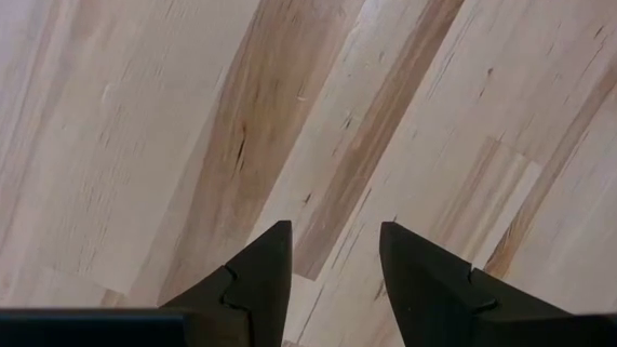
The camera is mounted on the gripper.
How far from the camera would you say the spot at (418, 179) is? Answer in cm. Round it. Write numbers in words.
Nineteen centimetres
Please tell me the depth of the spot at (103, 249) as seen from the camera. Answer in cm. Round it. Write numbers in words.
Eighteen centimetres
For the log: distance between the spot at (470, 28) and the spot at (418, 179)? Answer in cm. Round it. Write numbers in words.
Eight centimetres
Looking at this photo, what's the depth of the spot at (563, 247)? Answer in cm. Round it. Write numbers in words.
Twenty-one centimetres
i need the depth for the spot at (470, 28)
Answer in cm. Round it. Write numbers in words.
Eighteen centimetres
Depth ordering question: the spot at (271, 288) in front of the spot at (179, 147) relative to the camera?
Yep
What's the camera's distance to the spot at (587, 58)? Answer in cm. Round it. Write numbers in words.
Nineteen centimetres
